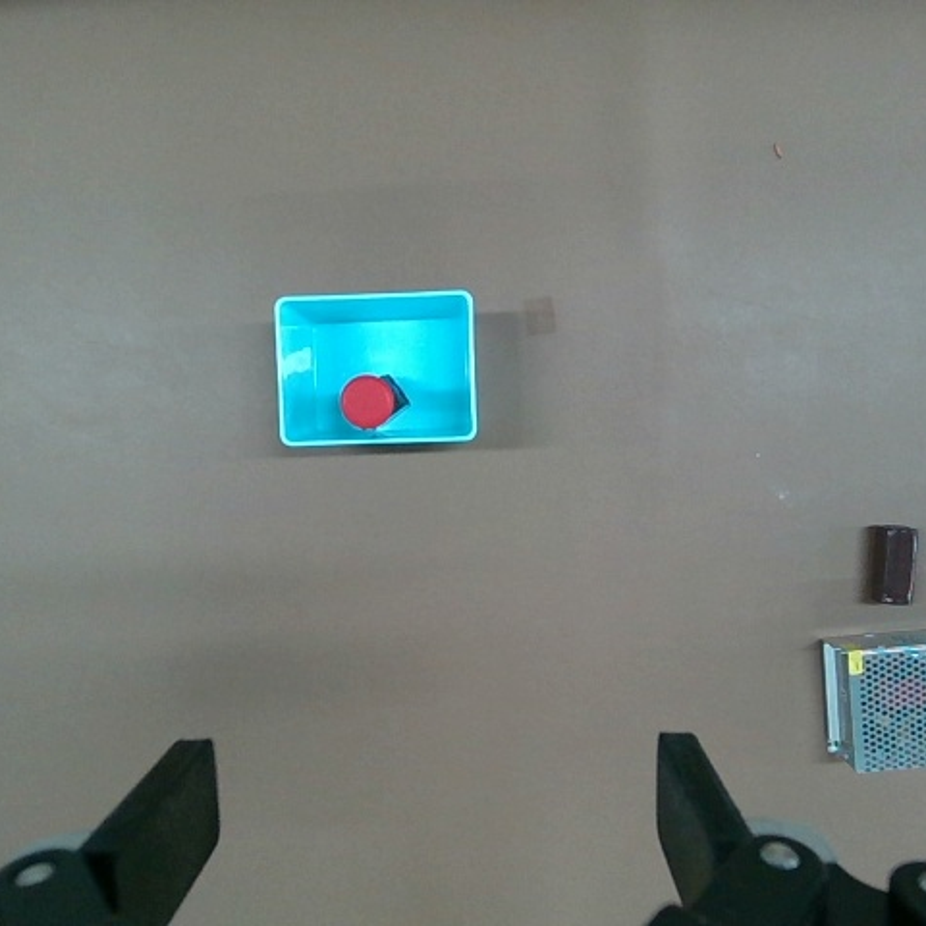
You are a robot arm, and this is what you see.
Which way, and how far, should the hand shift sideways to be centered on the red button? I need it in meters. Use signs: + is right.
-0.075
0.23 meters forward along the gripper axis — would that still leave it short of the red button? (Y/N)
Y
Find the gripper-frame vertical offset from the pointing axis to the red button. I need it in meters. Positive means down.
-0.080
